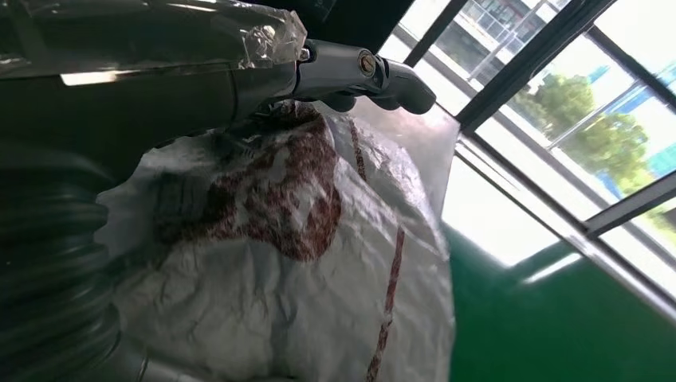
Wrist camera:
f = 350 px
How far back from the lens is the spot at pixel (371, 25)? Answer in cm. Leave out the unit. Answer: 32
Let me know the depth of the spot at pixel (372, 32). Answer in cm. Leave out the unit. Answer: 32
